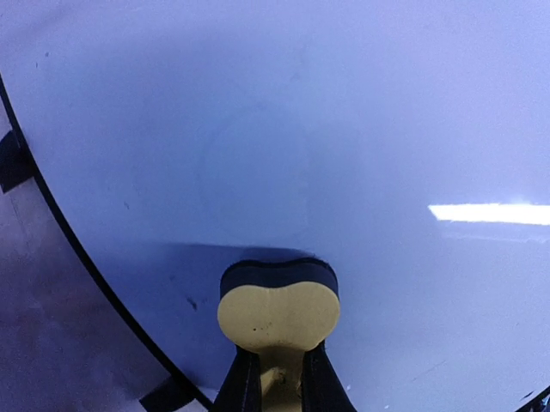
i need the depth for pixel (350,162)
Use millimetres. roughly 92 millimetres
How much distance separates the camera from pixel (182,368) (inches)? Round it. roughly 5 inches
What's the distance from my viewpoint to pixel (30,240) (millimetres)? roughly 132 millimetres
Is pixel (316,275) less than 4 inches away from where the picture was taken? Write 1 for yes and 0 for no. 1
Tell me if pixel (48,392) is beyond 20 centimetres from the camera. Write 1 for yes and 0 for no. 0
